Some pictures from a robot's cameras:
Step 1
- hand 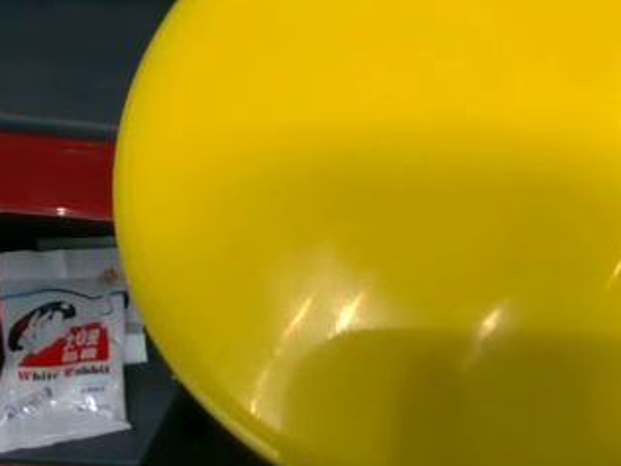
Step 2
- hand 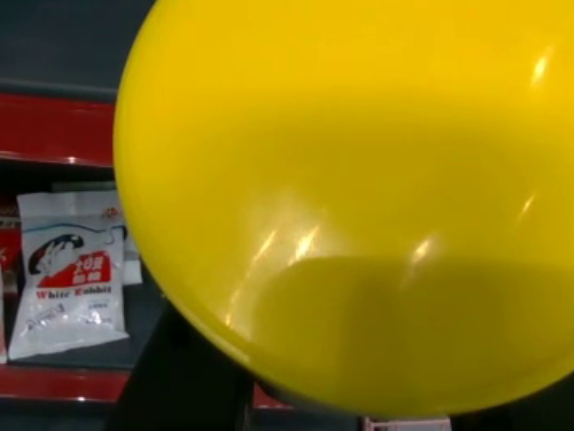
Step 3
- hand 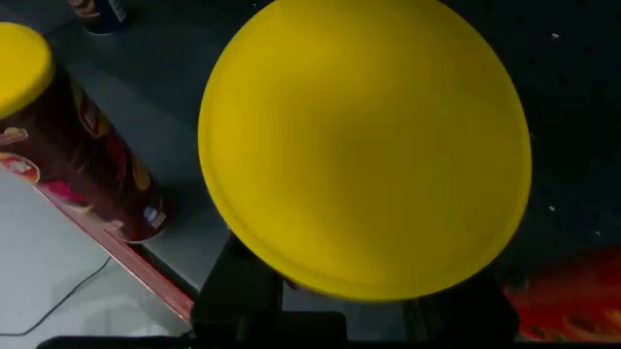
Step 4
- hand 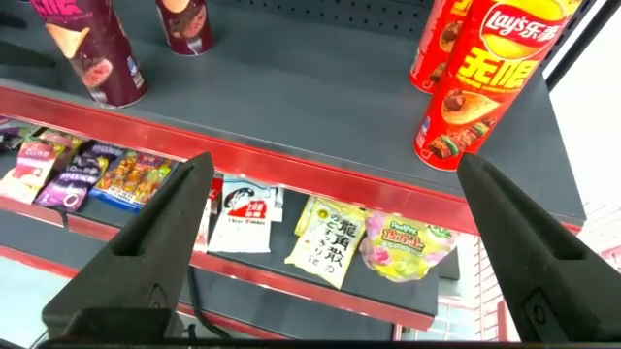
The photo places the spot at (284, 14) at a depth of 55.0 cm.
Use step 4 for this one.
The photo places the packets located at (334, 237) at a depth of 72.3 cm.
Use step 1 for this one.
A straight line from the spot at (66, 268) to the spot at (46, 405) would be 15.6 cm long.
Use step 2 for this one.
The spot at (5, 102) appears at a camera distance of 32.0 cm.
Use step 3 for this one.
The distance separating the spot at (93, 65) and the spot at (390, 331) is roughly 51.6 cm.
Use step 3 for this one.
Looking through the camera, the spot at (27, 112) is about 15.8 cm away.
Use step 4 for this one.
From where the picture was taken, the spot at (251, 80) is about 43.1 cm away.
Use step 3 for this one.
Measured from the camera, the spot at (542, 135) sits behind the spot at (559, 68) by 5.0 cm.
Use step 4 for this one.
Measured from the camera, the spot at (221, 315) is 102.3 cm away.
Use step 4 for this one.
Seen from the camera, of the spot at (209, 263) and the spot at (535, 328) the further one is the spot at (209, 263).
